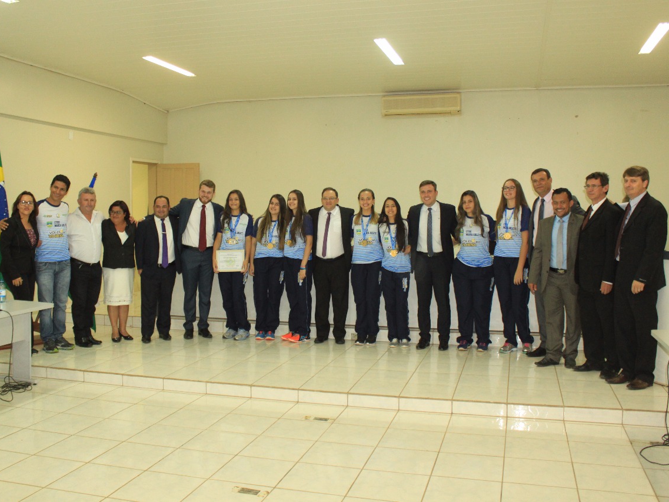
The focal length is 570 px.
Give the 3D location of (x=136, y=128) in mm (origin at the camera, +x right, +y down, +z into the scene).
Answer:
(-3327, -2059, 9593)

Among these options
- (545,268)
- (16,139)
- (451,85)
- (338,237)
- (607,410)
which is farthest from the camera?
(451,85)

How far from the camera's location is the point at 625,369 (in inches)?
174

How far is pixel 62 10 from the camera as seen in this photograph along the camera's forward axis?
5498 mm

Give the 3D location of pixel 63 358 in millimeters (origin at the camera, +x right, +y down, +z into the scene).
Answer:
(-2562, 1017, 5370)

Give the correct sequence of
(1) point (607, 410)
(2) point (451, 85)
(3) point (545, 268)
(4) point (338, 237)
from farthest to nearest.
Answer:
(2) point (451, 85) > (4) point (338, 237) > (3) point (545, 268) > (1) point (607, 410)

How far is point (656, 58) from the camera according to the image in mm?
7042

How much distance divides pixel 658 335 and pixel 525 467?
1082mm

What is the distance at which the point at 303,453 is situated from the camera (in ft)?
11.3

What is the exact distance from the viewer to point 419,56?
23.6 ft

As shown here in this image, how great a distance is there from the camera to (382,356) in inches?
214

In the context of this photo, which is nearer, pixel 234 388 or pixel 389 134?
pixel 234 388

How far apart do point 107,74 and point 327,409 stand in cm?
615

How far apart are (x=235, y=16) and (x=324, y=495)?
468 centimetres

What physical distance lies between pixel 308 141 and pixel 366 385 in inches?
237

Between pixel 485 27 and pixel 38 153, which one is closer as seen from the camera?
pixel 485 27

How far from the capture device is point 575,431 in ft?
12.4

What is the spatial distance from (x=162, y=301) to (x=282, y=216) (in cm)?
159

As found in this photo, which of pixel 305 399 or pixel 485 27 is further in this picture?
pixel 485 27

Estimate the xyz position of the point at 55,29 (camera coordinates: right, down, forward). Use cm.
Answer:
(-300, -237, 610)

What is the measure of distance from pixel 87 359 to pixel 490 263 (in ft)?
12.8

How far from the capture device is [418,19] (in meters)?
5.81

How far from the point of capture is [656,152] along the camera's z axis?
8268mm
